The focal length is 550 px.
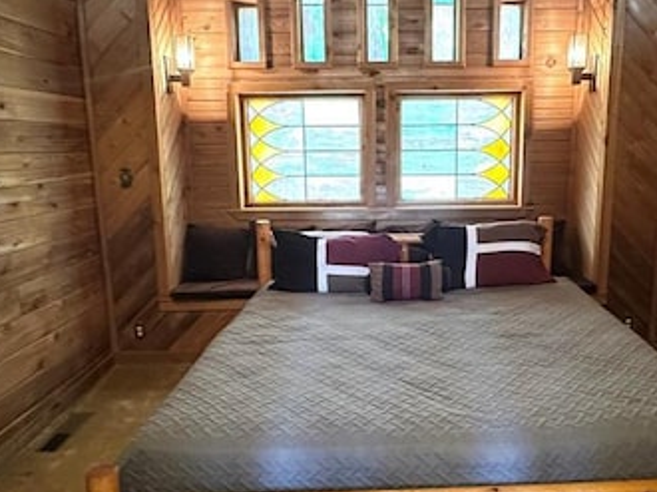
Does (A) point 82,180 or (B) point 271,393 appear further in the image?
(A) point 82,180

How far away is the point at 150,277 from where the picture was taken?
3696 mm

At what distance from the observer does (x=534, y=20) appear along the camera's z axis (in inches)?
140

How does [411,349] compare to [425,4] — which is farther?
[425,4]

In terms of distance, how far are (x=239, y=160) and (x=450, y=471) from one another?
2856 mm

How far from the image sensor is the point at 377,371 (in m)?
2.06

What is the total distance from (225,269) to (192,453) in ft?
7.55

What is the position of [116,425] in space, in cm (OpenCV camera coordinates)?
(-108, 92, 301)

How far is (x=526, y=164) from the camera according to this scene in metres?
3.73

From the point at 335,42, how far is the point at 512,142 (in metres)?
1.42

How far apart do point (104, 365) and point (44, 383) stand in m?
0.58

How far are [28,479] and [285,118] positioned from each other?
2.55m

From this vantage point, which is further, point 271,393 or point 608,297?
point 608,297

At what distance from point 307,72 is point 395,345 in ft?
7.16

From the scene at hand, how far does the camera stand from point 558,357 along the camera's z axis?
6.81 ft

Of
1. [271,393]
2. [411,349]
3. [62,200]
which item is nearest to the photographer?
[271,393]

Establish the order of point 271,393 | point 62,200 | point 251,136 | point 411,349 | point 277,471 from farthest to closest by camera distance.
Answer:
point 251,136 > point 62,200 > point 411,349 > point 271,393 > point 277,471

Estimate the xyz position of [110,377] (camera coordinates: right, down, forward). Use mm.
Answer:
(-1325, 810, 3602)

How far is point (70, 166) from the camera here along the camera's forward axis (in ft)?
10.9

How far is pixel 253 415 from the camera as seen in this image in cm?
178

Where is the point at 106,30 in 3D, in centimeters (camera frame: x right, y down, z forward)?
(-129, -128, 340)

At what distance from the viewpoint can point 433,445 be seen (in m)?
1.57

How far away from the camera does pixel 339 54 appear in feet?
12.2
